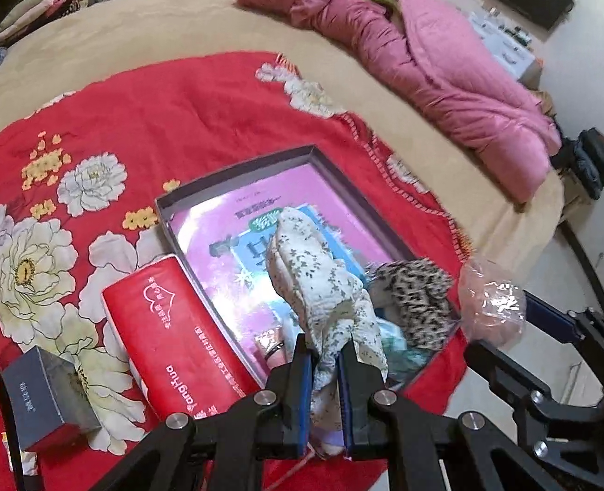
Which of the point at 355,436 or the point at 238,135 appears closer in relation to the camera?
the point at 355,436

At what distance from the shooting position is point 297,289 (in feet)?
0.36

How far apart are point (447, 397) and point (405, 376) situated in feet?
0.33

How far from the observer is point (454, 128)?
539 millimetres

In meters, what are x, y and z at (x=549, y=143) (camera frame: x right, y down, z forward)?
(0.750, -0.342, 0.593)

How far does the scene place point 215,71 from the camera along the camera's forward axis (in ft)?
1.50

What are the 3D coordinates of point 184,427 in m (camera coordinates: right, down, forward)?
(-0.032, 0.047, 0.060)

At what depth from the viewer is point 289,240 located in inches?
4.58

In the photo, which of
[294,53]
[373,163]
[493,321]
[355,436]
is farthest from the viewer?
[294,53]

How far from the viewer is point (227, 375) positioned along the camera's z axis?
0.17 m

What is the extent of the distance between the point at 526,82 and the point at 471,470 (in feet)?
7.15

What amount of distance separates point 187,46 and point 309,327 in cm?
73.0

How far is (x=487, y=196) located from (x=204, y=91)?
57.3cm

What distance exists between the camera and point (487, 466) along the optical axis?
0.04 m

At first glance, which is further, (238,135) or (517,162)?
(517,162)

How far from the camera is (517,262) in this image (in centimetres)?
42.4

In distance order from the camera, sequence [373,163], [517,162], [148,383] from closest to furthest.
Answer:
[148,383] < [373,163] < [517,162]

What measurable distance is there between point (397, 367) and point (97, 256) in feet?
1.09

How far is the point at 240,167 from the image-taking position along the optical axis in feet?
1.08

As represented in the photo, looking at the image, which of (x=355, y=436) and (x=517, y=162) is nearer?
(x=355, y=436)

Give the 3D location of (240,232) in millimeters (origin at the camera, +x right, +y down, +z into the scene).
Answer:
(-68, -15, 311)

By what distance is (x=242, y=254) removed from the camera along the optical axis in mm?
299

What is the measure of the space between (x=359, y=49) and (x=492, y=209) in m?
0.57
